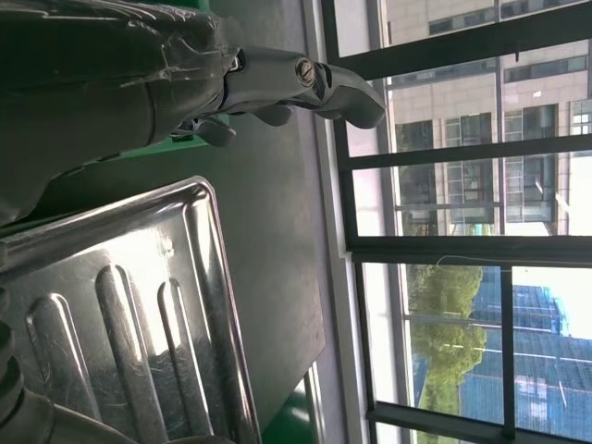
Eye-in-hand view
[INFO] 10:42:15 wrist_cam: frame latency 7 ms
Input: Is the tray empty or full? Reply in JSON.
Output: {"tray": "empty"}
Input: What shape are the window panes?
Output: The window panes are rectangular.
Input: Give the 3D distance separating the point at x=203, y=252 and the pan seen at x=130, y=315. (in millimetres)
Output: ~85 millimeters
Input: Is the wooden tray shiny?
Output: It's shiny, but metal, not wooden.
Input: Estimate how far from the lens the pan seen at x=130, y=315 is. (in millimetres)
Output: Roughly 256 millimeters from the viewpoint.
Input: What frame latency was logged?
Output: The logged frame latency was 7 ms.
